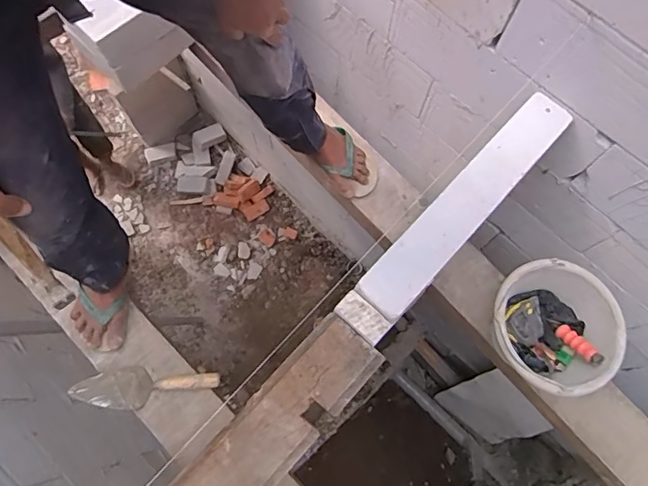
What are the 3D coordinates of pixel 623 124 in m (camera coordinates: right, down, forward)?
(0.584, -0.231, 0.934)

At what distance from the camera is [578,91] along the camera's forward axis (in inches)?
37.29

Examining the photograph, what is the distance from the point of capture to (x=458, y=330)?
267.9 centimetres

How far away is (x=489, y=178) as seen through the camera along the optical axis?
0.956 metres

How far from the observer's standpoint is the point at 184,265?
9.337 ft

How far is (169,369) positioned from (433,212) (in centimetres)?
63.0

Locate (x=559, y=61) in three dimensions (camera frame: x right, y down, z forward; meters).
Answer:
(0.459, -0.355, 0.934)

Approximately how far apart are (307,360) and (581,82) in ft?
2.446

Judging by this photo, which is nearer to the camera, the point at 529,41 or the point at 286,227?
the point at 529,41

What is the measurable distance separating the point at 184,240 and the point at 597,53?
242.8cm

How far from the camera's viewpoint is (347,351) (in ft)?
2.806

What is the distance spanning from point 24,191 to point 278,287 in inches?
90.46

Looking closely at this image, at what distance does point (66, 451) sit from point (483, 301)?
4.080ft

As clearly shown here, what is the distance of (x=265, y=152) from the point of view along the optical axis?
275.4 centimetres

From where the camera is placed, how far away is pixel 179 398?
1023mm

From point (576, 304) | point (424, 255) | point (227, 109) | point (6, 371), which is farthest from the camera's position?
point (227, 109)

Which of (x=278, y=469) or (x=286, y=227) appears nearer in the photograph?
(x=278, y=469)

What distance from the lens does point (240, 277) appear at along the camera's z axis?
2.872 m

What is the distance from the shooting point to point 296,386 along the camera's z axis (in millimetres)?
833

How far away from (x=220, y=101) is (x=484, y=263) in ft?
6.978

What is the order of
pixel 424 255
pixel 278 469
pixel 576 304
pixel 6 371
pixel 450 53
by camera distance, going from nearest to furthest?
pixel 278 469, pixel 424 255, pixel 576 304, pixel 450 53, pixel 6 371

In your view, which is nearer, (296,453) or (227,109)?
(296,453)

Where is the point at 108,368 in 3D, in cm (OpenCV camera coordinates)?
(-45.5, 26.5, 101.2)
